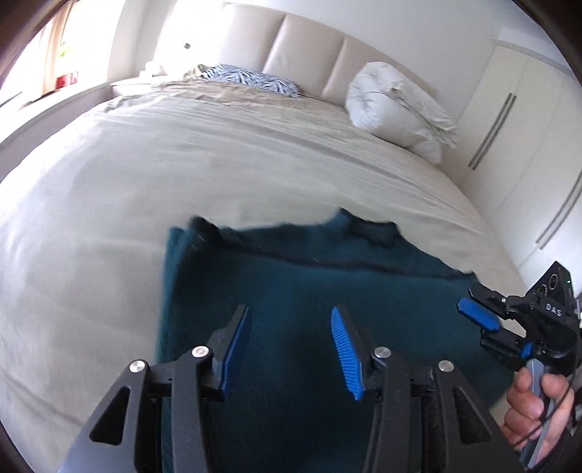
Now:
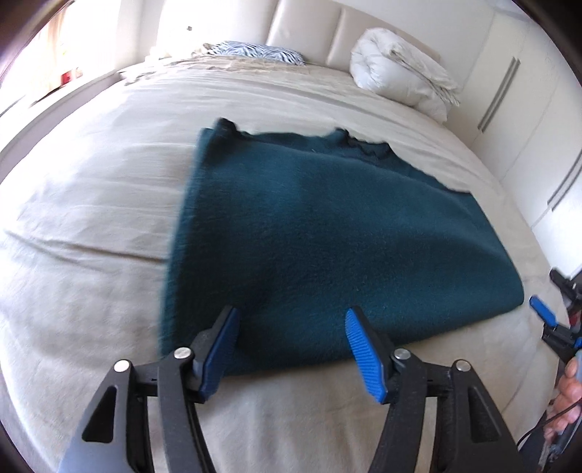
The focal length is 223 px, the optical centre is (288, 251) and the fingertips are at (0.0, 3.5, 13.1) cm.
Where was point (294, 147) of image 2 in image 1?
[290, 257]
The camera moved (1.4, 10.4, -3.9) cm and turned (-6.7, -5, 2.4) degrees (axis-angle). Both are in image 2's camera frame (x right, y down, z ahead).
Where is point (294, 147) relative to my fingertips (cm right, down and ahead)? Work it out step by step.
In image 1: (290, 257)
Lens distortion: too large to triangulate
Depth ≈ 25.2 cm
Right of the camera ≈ 0.7 cm
Down from the camera ≈ -12.8 cm
From the fingertips = (right, down, depth) − fingertips = (0.7, -12.8, 25.2) − (0.0, 3.5, 13.1) = (0.7, -16.3, 12.1) cm
Between the fingers? no
